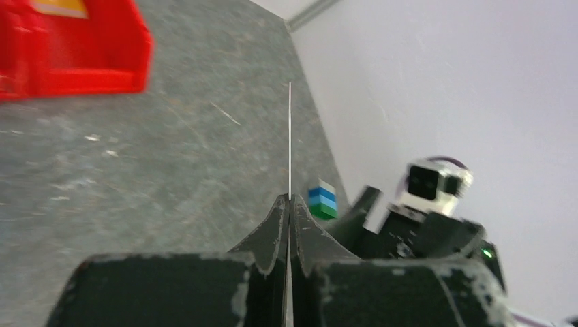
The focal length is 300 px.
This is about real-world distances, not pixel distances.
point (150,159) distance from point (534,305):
820 millimetres.
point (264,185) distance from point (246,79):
230 millimetres.
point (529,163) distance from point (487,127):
113 millimetres.
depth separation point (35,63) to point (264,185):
291 millimetres.
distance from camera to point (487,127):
658 millimetres.
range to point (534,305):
640 millimetres.
